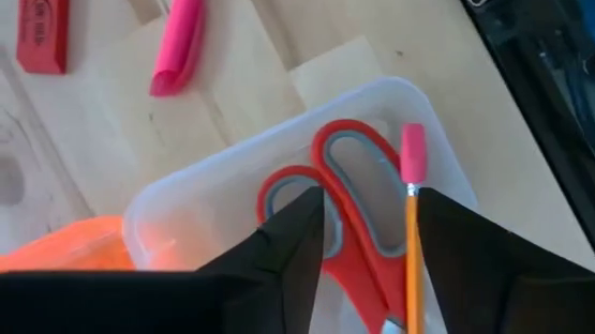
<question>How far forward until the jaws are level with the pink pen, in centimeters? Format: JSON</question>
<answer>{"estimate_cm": 7.6}</answer>
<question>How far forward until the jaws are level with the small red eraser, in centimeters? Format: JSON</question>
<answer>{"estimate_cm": 8.3}</answer>
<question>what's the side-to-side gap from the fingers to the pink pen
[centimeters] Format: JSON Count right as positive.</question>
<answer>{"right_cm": -8.6}</answer>
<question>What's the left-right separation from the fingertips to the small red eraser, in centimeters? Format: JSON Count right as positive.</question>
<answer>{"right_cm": -15.9}</answer>
